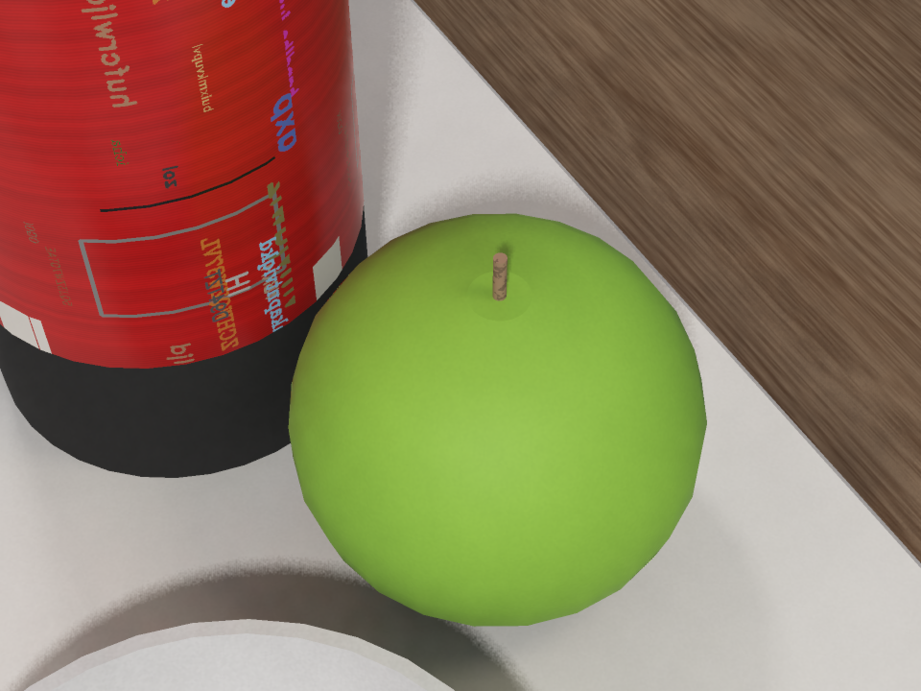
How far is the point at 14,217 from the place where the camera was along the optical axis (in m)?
0.291

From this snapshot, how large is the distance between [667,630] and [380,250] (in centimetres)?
9.8

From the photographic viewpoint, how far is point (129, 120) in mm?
269

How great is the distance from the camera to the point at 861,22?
1.861 meters

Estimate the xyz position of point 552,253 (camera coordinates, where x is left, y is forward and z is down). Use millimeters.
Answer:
(-17, 296, -17)

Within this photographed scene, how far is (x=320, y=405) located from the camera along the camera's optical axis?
0.961 ft

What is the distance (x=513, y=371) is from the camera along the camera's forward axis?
0.279m

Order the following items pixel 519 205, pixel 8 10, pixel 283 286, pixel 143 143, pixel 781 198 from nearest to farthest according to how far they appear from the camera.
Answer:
pixel 8 10 < pixel 143 143 < pixel 283 286 < pixel 519 205 < pixel 781 198

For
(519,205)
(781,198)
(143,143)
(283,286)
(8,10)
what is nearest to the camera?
(8,10)

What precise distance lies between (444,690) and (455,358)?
6.1 centimetres

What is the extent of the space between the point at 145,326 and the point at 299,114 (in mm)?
54

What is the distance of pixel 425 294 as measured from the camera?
289mm

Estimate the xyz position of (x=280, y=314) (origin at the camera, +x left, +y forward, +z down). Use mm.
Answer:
(37, 325, -6)

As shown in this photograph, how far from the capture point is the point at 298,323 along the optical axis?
13.08 inches

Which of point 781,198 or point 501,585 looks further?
point 781,198

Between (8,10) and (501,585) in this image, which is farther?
(501,585)

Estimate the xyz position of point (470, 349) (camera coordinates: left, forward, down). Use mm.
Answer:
(-2, 281, 1)

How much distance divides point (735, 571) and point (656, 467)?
60mm

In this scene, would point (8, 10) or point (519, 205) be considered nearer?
point (8, 10)

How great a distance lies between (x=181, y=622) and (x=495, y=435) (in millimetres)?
94

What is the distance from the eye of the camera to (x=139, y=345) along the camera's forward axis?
316 mm

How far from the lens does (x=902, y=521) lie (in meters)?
1.439

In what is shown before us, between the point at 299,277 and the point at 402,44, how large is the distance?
139 millimetres
